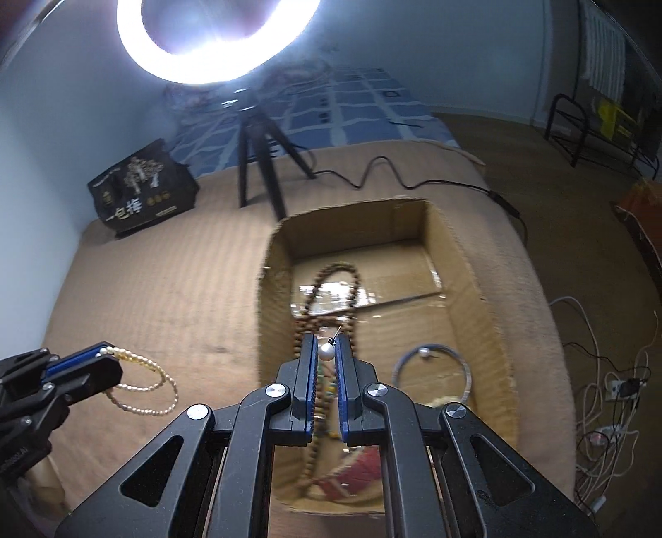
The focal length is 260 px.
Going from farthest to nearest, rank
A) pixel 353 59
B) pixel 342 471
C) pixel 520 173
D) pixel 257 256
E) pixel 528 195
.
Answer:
pixel 353 59, pixel 520 173, pixel 528 195, pixel 257 256, pixel 342 471

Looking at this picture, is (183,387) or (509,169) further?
(509,169)

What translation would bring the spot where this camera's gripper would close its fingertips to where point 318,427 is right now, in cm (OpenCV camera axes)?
(-0.7, 9.3, 6.0)

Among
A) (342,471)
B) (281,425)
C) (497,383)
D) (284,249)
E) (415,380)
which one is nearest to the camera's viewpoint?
(281,425)

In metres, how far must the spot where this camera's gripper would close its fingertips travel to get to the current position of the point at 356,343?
0.110

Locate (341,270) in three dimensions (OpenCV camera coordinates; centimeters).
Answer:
(1.7, -0.5, 27.7)

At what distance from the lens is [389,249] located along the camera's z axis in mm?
283

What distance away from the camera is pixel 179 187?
1.268ft

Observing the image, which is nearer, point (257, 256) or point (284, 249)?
point (284, 249)

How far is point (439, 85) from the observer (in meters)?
1.110

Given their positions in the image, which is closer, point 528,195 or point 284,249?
point 284,249

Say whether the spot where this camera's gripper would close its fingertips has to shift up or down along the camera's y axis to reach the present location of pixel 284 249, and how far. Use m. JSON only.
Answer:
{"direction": "up", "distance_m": 0.064}

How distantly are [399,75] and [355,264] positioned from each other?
1459mm

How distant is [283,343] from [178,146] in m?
0.893

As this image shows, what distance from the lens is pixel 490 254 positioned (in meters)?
0.268

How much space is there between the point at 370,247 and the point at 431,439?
0.794ft

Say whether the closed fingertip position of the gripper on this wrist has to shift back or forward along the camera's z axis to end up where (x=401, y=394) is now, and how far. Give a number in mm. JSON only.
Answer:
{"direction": "back", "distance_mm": 53}

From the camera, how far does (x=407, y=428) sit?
6.0cm

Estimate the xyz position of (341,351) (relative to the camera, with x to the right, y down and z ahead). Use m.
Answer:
(0.007, 0.032, 0.105)

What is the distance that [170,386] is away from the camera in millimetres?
234

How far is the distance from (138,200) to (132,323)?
24.7 centimetres

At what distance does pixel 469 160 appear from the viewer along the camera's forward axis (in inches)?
15.38

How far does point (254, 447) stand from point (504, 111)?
2.011m

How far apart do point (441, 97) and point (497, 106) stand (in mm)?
437

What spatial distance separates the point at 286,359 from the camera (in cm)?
21.5

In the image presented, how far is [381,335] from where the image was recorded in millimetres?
232

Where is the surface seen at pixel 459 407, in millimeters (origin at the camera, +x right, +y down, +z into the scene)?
(44, 43, 67)
